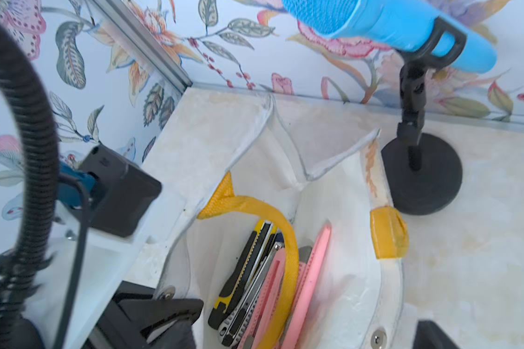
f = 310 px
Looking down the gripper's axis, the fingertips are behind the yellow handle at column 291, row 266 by 0.20m.
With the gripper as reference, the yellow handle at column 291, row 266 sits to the left.
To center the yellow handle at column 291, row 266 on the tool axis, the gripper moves 0.01m left and 0.16m down.
